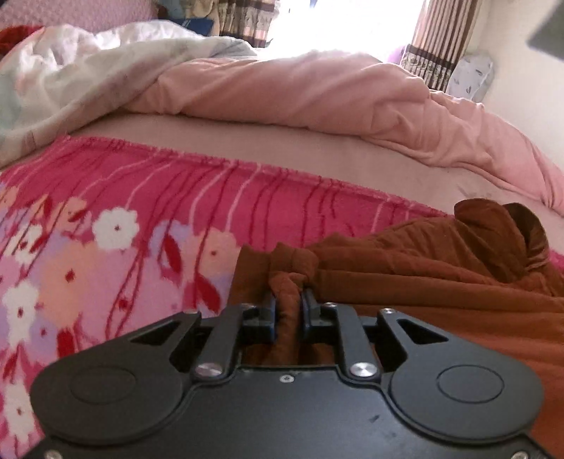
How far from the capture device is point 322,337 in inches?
3.93

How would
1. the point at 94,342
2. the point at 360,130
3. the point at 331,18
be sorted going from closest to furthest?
the point at 94,342 → the point at 360,130 → the point at 331,18

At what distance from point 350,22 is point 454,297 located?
2850 mm

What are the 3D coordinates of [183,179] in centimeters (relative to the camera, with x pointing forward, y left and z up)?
(25.4, 10.8, 5.2)

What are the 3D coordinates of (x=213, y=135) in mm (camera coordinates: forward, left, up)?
(365, 111, 140)

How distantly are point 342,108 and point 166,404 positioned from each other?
0.471m

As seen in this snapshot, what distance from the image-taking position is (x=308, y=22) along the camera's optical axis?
6.923ft

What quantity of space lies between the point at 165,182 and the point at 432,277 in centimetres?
25.0

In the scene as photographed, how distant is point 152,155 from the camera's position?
0.281 metres

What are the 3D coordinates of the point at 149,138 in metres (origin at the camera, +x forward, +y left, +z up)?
(0.327, 0.201, 0.132)

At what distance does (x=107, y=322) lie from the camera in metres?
0.132

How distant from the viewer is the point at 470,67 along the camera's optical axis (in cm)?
151.8

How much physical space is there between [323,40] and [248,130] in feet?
8.292

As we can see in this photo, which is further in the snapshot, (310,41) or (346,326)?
(310,41)

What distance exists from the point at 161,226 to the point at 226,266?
66 millimetres

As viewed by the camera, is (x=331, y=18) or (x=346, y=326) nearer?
(x=346, y=326)

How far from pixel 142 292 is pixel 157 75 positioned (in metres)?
0.418

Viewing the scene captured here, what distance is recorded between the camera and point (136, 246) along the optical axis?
178mm

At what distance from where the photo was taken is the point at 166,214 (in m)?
0.208

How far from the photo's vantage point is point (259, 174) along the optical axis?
29.3cm

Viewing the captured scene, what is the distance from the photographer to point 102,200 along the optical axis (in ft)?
0.668

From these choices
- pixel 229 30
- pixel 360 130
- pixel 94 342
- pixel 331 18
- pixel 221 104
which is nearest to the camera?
pixel 94 342

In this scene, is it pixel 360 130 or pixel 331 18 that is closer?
pixel 360 130
